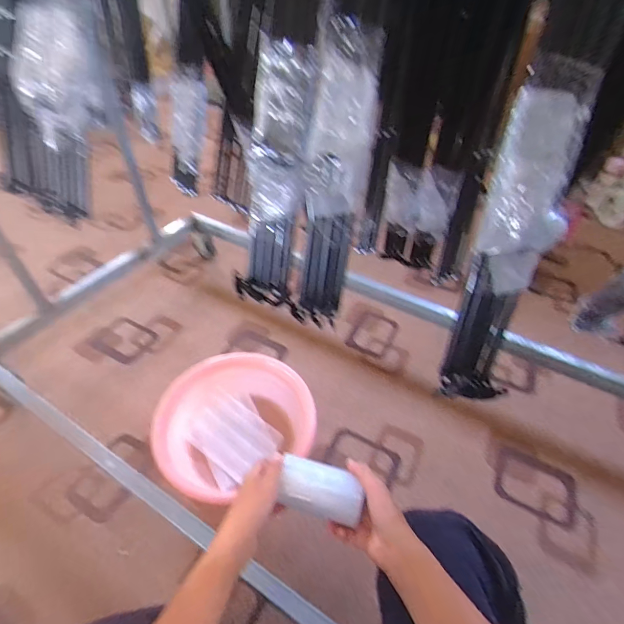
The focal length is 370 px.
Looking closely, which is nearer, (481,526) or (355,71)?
(355,71)

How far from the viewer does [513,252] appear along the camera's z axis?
0.952 feet

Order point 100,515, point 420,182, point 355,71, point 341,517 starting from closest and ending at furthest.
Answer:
point 355,71
point 341,517
point 420,182
point 100,515

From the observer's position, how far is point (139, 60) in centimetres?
215.5

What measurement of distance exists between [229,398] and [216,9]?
34.95 inches

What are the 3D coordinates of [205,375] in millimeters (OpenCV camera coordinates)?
(-277, 166, 968)

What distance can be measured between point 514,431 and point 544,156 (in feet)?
2.86

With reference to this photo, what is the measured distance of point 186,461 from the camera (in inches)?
34.94

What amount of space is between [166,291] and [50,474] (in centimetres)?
64.3

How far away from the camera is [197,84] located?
881 mm

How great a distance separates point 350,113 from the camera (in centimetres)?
34.2

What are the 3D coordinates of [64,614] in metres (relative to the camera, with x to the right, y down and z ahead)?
(-0.463, 0.567, 0.694)

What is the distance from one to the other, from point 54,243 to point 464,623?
165.2cm

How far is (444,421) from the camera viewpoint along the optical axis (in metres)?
0.96

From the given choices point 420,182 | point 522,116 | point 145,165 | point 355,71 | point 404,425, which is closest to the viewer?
point 522,116

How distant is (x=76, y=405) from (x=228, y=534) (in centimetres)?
81.7

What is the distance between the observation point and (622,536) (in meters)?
0.89

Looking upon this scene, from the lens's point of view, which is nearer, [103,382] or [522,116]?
[522,116]

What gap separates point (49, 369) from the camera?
41.22 inches

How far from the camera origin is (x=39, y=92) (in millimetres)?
505

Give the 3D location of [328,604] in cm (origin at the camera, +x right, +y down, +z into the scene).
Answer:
(3.3, 57.6, 72.9)

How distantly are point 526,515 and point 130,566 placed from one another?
856 millimetres

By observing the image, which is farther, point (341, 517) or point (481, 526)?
point (481, 526)
